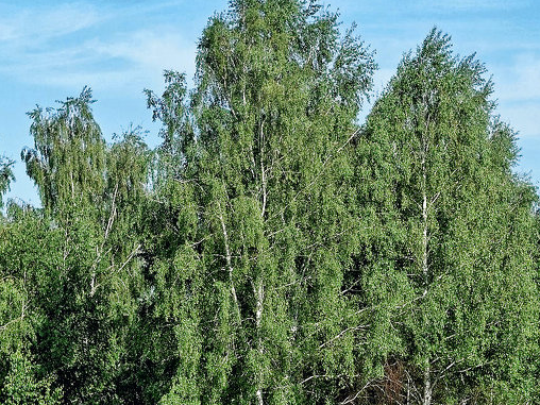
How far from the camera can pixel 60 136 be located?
42851 millimetres

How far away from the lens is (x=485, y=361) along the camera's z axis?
31.7 meters

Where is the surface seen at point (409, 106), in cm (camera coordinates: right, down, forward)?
(493, -336, 3591)

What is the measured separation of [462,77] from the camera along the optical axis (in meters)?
36.2

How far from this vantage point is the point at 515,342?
3138 centimetres

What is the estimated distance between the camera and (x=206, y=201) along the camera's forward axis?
104ft

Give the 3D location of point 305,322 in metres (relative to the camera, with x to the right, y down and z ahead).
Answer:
(1.11, 3.74, 31.49)

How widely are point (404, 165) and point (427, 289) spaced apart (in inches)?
180

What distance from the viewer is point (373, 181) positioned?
33.3 metres

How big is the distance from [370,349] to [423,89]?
32.8ft

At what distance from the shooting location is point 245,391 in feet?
100

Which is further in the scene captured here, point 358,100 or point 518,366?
point 358,100

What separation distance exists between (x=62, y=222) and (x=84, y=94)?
703 cm

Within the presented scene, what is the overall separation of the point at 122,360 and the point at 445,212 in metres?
12.3

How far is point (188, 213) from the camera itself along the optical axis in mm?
30863

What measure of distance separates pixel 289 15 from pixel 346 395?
45.4 feet

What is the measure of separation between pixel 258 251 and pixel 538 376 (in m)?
9.80

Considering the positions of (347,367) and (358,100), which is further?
(358,100)

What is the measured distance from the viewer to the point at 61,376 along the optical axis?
3567 cm

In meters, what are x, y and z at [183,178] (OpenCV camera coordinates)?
(-2.72, -0.75, 32.60)

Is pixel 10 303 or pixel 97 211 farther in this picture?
pixel 97 211
